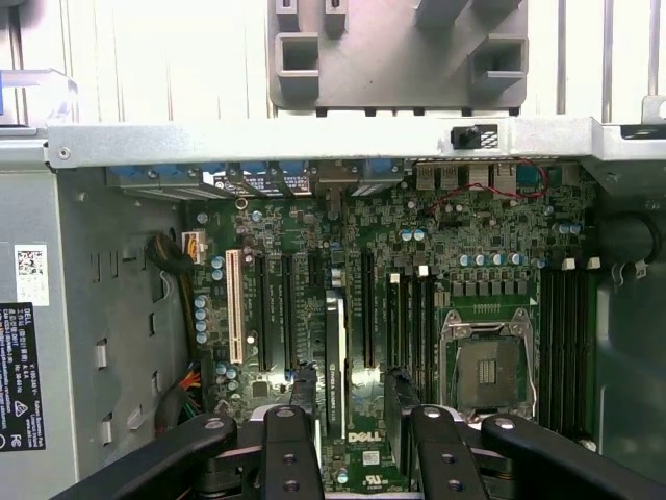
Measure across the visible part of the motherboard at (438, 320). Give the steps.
True size ≈ 30.9 cm
Endpoints: (199, 351), (586, 302)
Size in pixels = √((586 − 199)² + (351 − 302)²) = 390 px
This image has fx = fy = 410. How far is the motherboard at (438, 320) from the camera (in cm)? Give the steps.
Depth = focal length × true size / size in pixels = 410 × 30.9 / 390 = 32.5 cm
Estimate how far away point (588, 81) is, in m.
0.34
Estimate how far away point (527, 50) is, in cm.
28.9
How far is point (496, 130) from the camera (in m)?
0.17
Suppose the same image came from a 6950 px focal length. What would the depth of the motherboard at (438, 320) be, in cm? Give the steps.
Depth = focal length × true size / size in pixels = 6950 × 30.9 / 390 = 550.7 cm
